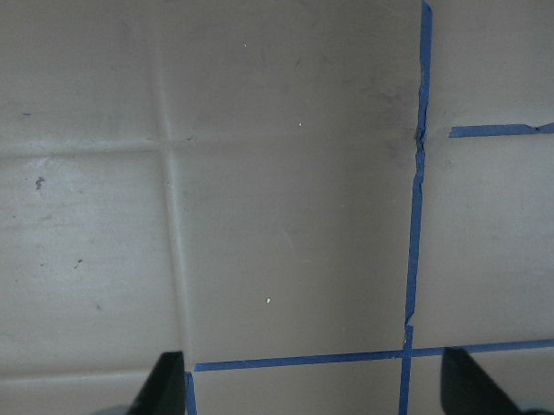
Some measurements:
Question: From this vantage point, how far off is the spot at pixel (49,25)?
Answer: About 35.3 cm

Question: What's the depth of the spot at pixel (228,295) in this frame?
Answer: About 43.2 cm

Question: Estimate the distance between the camera and the spot at pixel (443,246).
Answer: About 42.9 cm

Question: From where the camera is, is the spot at pixel (143,160) the more distant one compared to the spot at pixel (110,367)? Yes or no?
Answer: No

